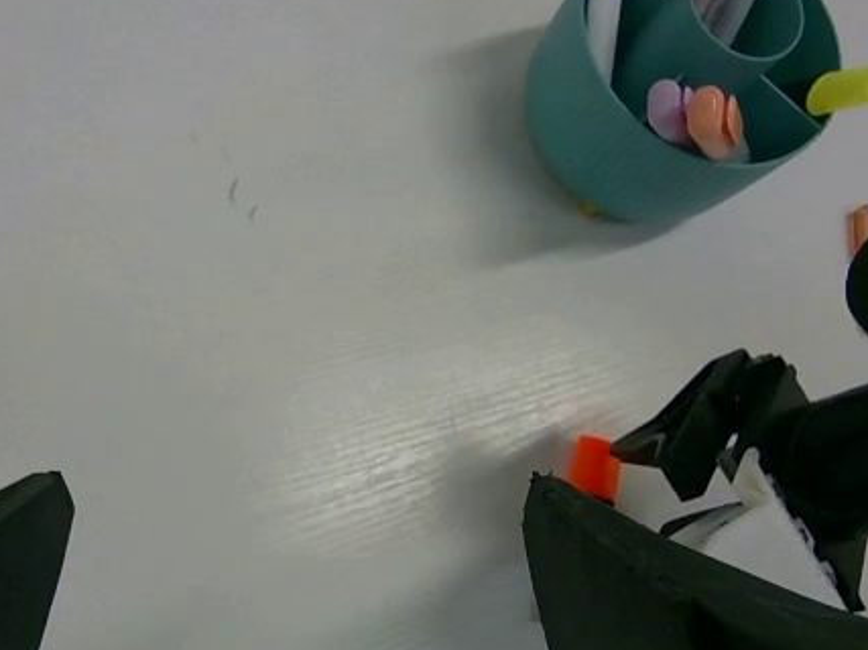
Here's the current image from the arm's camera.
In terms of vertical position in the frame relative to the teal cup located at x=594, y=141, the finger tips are further down.
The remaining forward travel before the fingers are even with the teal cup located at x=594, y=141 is 28.8 cm.
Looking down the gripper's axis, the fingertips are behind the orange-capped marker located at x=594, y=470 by 16.0 cm.
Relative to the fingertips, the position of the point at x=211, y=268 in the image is higher.
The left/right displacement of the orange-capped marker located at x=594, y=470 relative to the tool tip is 15.3 cm right.
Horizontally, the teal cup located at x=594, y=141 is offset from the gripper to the right.
